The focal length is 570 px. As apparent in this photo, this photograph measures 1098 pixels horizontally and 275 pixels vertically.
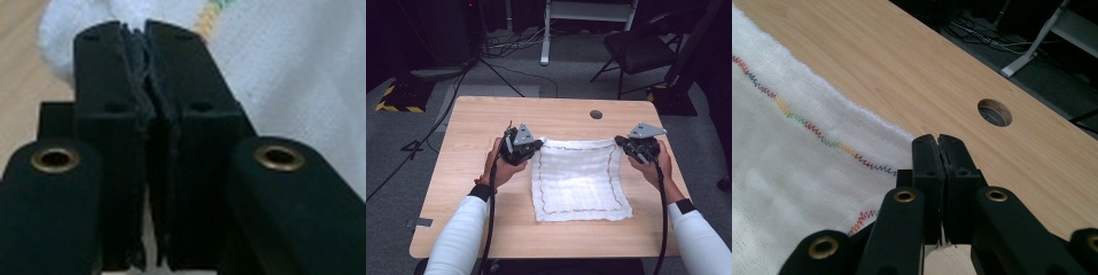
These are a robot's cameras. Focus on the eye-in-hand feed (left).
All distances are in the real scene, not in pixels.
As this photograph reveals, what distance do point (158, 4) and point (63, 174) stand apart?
0.07 m

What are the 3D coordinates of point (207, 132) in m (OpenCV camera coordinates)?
(0.003, -0.001, 0.086)

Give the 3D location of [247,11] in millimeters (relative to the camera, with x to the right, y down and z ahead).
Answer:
(16, -31, 144)

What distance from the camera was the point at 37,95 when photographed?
24.8 centimetres

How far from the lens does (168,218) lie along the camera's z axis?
0.295 ft

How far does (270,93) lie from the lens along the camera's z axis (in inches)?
5.72

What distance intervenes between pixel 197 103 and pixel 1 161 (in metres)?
0.16

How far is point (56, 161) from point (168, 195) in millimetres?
20

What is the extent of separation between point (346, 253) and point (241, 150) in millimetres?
22

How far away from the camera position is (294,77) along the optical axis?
6.18 inches

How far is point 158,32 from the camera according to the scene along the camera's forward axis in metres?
0.11

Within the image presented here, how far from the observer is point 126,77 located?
9.4 cm

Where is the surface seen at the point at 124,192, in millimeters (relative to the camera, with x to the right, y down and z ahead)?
(-9, 8, 86)

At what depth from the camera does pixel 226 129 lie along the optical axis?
0.09 meters

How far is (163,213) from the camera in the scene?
0.09 meters

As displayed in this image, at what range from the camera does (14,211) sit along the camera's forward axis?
0.07 m

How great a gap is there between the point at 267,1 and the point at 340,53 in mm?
43
